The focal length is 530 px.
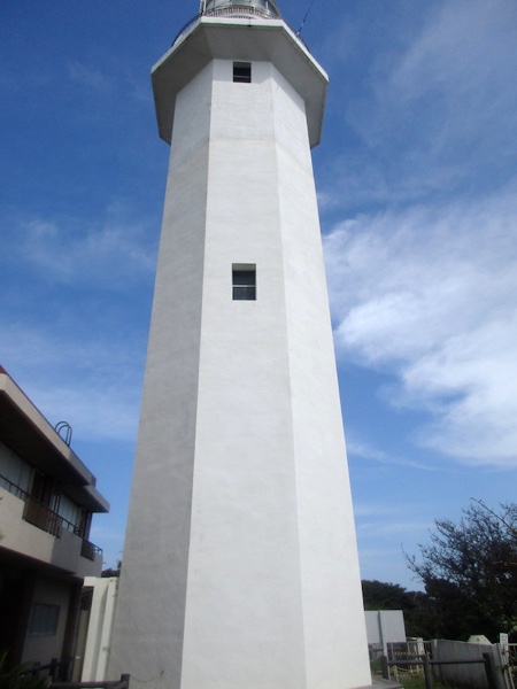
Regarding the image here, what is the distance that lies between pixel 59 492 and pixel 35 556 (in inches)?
193

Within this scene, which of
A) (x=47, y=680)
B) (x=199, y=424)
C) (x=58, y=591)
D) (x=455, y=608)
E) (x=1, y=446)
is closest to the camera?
(x=47, y=680)

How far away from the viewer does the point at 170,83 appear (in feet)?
51.9

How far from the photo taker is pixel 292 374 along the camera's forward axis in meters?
9.91

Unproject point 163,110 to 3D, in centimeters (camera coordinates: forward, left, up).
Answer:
(1688, 303, 748)

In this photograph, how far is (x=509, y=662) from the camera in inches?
452

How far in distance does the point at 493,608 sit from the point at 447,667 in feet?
18.5

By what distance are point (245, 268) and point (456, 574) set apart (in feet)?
70.9

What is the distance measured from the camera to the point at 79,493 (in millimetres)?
19891

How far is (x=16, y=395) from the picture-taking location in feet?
39.7

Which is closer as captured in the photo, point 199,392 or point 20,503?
point 199,392

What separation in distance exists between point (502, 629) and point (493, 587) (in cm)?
189

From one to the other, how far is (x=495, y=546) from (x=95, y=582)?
63.5ft

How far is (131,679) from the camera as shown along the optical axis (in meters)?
8.01

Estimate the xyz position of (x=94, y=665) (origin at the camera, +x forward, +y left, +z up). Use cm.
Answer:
(905, 281, -551)

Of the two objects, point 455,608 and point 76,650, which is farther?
point 455,608

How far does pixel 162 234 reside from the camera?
504 inches

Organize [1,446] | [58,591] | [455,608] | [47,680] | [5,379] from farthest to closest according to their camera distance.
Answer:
[455,608]
[58,591]
[1,446]
[5,379]
[47,680]

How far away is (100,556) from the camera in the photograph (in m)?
21.9

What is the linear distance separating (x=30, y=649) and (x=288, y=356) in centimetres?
1278

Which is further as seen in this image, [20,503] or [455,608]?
[455,608]

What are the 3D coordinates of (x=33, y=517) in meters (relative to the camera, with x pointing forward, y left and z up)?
(14.01, 5.97, -4.59)

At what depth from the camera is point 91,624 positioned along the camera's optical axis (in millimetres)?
9398
